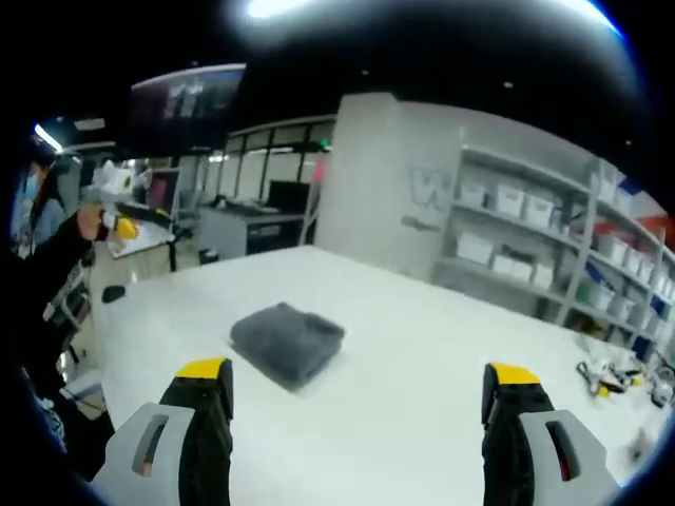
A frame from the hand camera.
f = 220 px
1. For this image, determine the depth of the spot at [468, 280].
Approximately 2.42 metres.
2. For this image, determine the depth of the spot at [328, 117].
Approximately 3.11 metres.
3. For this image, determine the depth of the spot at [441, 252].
Approximately 2.07 metres.
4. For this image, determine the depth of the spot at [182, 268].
Approximately 2.26 metres.
